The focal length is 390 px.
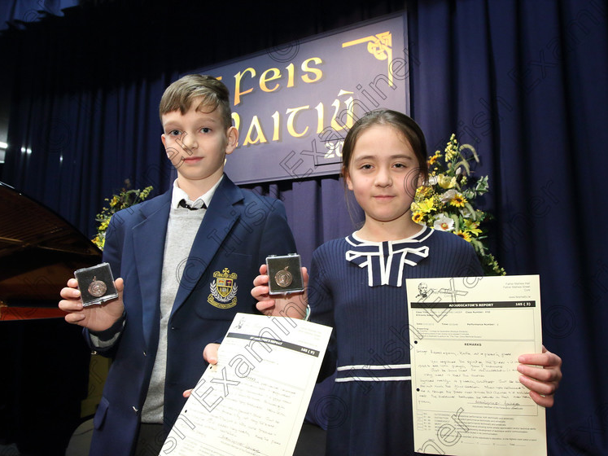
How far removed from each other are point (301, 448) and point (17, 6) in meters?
5.07

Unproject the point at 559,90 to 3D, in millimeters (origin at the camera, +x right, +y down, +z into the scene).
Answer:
(1731, -928, 2601)

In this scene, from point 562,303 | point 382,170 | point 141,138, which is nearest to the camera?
point 382,170

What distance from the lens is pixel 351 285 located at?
3.36 ft

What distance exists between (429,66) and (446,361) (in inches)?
112

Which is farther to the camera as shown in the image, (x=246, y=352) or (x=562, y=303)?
(x=562, y=303)

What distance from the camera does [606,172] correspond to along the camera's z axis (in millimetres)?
2430

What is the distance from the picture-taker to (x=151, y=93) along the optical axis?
184 inches

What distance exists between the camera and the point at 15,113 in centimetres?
545

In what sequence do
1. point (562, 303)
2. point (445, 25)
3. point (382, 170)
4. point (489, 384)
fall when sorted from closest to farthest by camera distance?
point (489, 384) → point (382, 170) → point (562, 303) → point (445, 25)

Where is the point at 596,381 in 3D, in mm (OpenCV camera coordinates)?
(1831, 961, 2401)

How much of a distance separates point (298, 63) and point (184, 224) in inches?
116

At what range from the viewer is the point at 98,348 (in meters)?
1.10

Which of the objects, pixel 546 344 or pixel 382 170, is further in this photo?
pixel 546 344

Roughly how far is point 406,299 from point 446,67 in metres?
2.64

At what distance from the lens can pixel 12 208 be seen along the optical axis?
7.02 feet

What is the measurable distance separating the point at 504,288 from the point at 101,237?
3.79m

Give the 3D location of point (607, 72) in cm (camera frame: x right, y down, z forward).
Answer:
(196, -100, 248)

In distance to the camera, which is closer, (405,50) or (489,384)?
(489,384)

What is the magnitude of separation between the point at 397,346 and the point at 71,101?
5736 mm

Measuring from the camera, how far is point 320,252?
3.70ft

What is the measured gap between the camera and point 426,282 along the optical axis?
2.78 feet

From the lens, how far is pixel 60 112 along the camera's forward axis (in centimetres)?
529
